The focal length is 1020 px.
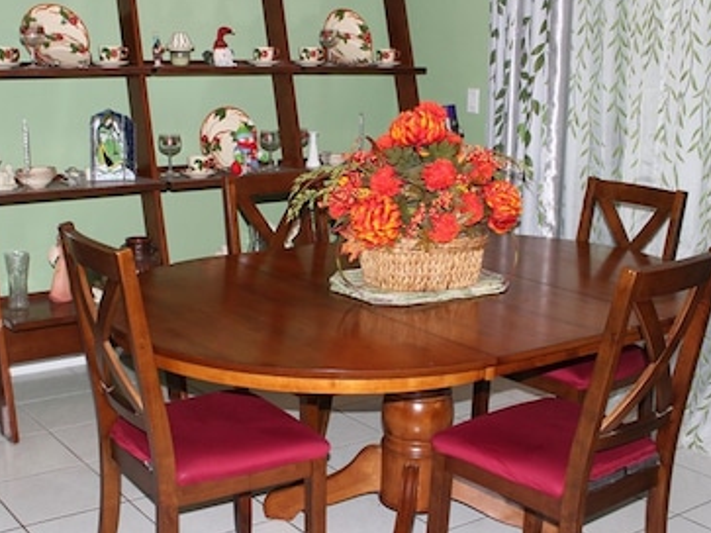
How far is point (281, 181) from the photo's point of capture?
3.52 meters

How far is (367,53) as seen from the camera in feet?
15.4

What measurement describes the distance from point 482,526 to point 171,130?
232 centimetres

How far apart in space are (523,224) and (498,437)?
2021mm

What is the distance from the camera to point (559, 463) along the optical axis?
233cm

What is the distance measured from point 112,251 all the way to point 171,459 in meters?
0.49

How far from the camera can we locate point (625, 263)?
3140 millimetres

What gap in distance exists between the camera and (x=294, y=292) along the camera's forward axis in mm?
2768

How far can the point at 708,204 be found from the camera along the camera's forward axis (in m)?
3.70

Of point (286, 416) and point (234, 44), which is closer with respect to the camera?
point (286, 416)

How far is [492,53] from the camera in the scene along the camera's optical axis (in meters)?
4.42

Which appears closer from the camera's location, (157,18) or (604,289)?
(604,289)

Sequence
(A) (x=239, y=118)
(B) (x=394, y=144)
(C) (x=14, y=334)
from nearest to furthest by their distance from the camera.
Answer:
(B) (x=394, y=144) → (C) (x=14, y=334) → (A) (x=239, y=118)

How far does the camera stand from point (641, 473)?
8.07ft

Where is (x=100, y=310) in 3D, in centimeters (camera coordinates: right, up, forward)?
(-59, -10, 234)

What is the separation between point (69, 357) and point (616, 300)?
2876mm

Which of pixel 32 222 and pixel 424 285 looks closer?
pixel 424 285

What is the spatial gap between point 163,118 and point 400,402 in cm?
214

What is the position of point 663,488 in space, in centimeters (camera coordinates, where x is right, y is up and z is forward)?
(75, -54, 253)

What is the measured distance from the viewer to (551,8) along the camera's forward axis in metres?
4.13

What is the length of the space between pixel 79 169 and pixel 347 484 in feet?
6.29

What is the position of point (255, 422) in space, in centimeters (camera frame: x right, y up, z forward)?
(-25, -39, 254)

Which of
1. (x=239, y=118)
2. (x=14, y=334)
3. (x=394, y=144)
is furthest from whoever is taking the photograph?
(x=239, y=118)
